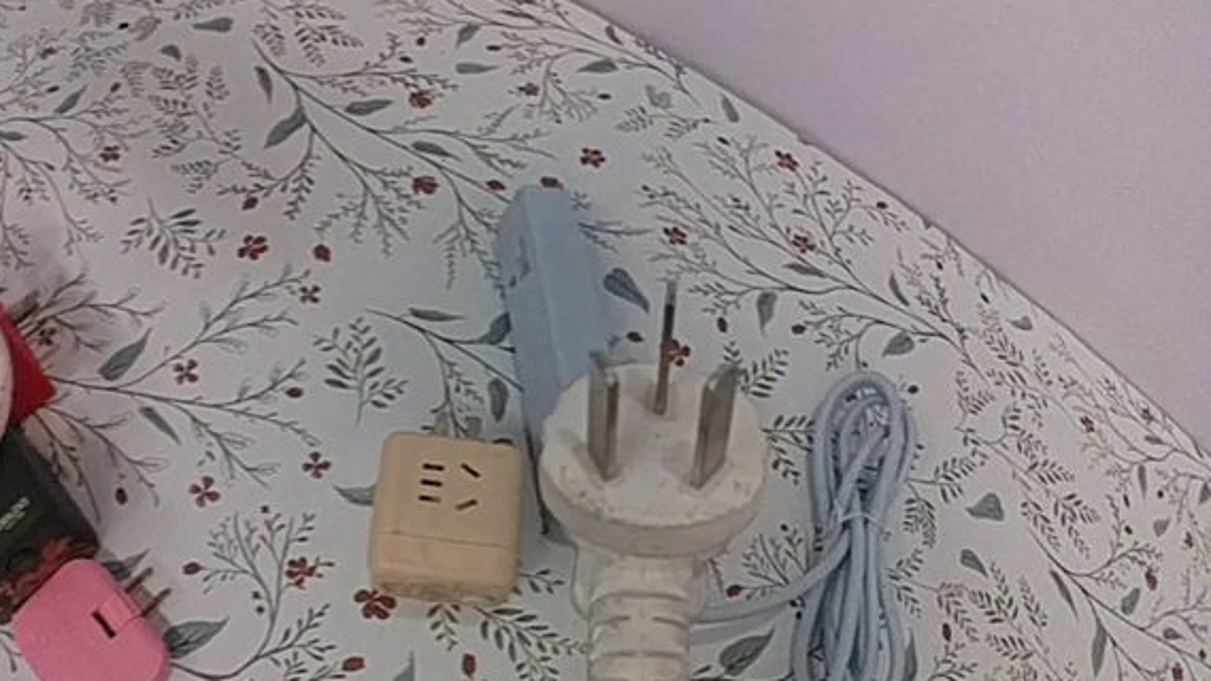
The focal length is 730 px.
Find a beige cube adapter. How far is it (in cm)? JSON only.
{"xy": [441, 518], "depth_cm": 25.8}
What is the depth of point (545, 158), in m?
0.44
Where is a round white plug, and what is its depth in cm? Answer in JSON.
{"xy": [643, 475], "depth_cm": 8.8}
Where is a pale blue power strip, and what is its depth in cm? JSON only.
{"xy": [548, 294], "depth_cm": 33.2}
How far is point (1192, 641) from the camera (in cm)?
38.5
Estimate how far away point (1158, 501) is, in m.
0.44
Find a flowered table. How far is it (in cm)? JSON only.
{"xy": [243, 156], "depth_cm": 38.3}
